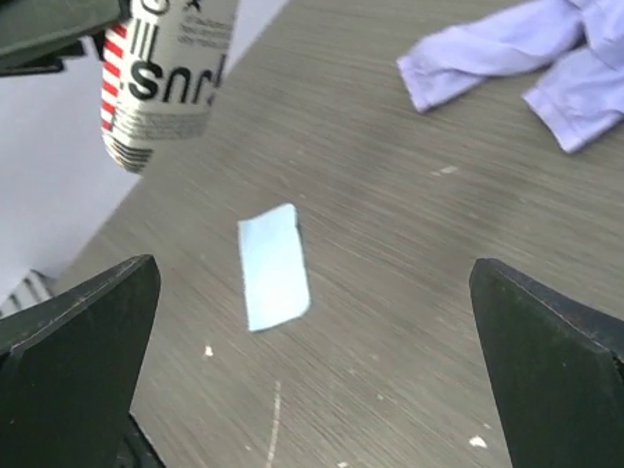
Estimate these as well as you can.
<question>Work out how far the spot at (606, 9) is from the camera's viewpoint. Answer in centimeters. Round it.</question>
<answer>43 cm, roughly.</answer>
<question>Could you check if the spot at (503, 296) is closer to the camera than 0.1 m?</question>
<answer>Nope</answer>
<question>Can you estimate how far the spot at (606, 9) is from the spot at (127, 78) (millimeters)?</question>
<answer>I'd say 405 mm.</answer>
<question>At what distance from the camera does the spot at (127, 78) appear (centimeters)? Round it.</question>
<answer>Its depth is about 21 cm.</answer>
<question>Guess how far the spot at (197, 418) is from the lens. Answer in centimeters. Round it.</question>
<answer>The spot at (197, 418) sits about 52 cm away.</answer>
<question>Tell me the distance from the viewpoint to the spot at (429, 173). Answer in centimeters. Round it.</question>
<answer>It's 52 cm away.</answer>
